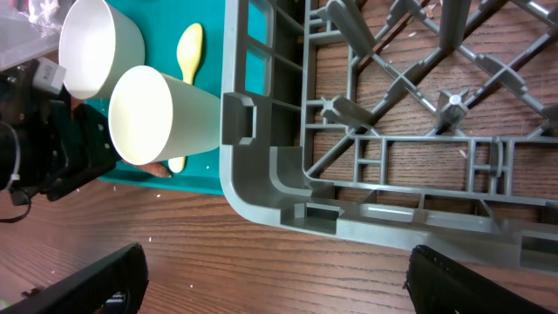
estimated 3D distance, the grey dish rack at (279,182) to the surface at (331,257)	0.094m
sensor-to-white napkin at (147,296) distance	No white napkin in this image
